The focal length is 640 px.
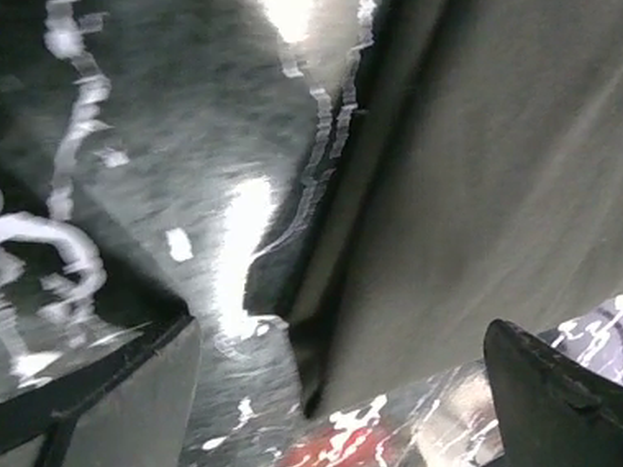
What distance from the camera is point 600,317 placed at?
0.325 metres

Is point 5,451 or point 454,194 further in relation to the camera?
point 454,194

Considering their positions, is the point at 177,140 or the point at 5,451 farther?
the point at 177,140

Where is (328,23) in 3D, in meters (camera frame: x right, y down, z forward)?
(0.003, -0.036, 0.111)

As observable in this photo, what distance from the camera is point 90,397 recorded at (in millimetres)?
94

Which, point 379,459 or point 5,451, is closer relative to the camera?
point 5,451

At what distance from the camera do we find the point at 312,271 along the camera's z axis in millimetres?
158

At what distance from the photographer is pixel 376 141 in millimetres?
135

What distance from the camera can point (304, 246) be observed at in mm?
153

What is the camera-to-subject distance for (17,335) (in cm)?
12.7

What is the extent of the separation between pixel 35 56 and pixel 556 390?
9.4cm

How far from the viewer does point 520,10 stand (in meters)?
0.120

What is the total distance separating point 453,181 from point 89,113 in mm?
81

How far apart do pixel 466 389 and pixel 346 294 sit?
0.161m

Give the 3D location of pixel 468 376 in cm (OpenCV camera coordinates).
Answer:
(7.0, 6.4, 28.3)

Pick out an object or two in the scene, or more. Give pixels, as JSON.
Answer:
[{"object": "cloth", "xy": [605, 97]}]

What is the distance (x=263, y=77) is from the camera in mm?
113

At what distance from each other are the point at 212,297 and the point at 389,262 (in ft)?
0.142
